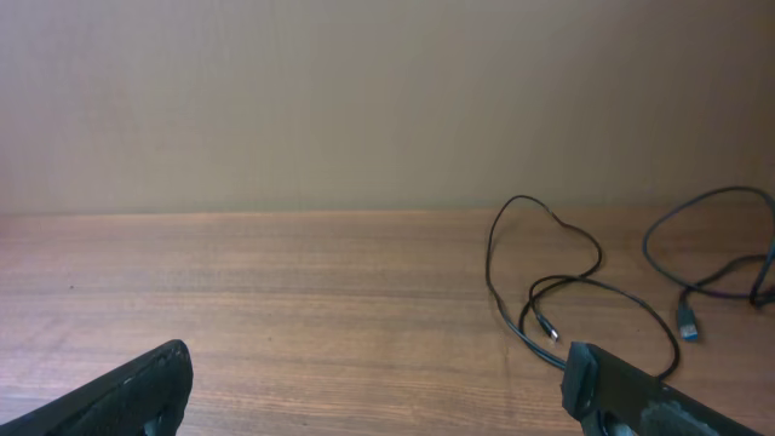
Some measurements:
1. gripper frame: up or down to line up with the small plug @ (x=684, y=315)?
down
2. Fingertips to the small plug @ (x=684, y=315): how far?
39.6 cm
